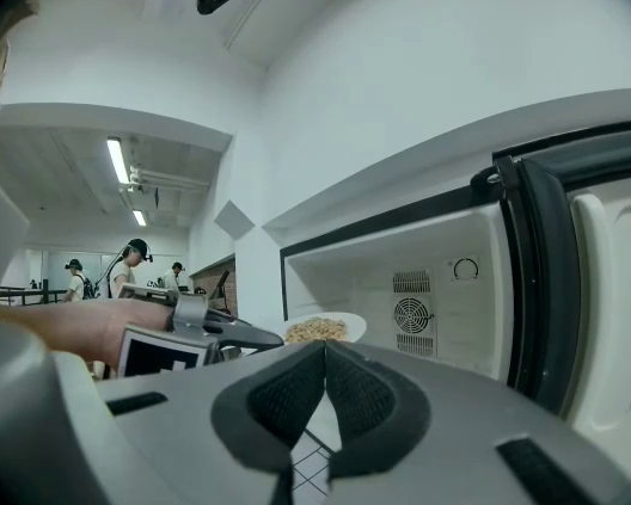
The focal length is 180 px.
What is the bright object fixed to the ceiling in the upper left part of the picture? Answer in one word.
Light

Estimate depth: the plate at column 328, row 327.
roughly 0.260 metres

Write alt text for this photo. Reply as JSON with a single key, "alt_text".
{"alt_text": "Wide-angle view over a gripper's dark fingers toward a plate of food and an open white-lined appliance, with people in caps in the background."}

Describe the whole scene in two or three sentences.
A gripper with dark, textured fingers reaches forward in a white-walled room, with a plate of food just beyond its tips. To the right is an open, white-lined appliance with a round vent and a dial inside. In the background on the left, several people in dark caps and light shirts are standing under ceiling lights.

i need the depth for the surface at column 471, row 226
roughly 0.136 metres

